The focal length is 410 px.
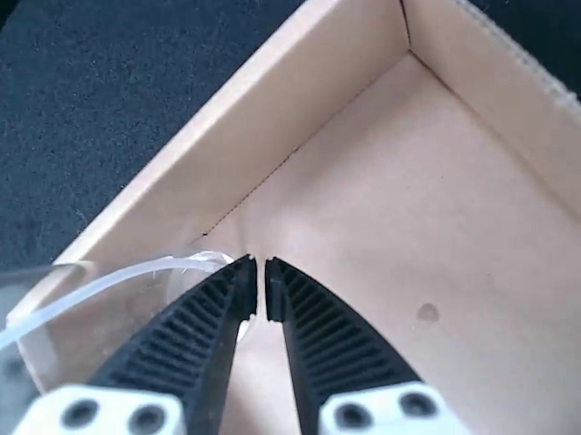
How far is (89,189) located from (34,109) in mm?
63

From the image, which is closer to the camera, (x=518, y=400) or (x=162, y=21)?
(x=518, y=400)

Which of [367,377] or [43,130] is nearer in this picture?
[367,377]

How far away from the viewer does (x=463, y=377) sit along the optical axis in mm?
141

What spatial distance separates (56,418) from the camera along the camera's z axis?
0.232 ft

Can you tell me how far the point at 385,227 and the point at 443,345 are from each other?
45 mm

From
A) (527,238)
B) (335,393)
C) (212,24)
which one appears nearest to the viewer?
(335,393)

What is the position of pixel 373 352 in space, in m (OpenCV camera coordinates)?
(0.019, 0.031, 0.091)

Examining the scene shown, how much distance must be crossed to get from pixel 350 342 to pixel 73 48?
0.211m

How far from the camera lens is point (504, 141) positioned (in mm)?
133

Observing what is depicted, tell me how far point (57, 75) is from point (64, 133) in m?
0.032

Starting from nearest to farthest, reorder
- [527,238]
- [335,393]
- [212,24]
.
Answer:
[335,393] < [527,238] < [212,24]

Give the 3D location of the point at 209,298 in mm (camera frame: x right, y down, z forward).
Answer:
(-20, 23, 109)

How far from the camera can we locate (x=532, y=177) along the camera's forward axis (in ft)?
0.429

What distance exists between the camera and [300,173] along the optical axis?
0.162 m

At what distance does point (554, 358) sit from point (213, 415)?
0.106m

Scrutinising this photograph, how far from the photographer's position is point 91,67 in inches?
8.38

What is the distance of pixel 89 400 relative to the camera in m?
0.075

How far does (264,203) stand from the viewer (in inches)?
6.61

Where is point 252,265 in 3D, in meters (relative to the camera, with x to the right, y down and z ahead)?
(-0.011, 0.017, 0.132)

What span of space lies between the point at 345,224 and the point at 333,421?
90mm

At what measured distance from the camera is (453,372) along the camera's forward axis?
0.143 m

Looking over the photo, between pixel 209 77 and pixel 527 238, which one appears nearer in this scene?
pixel 527 238
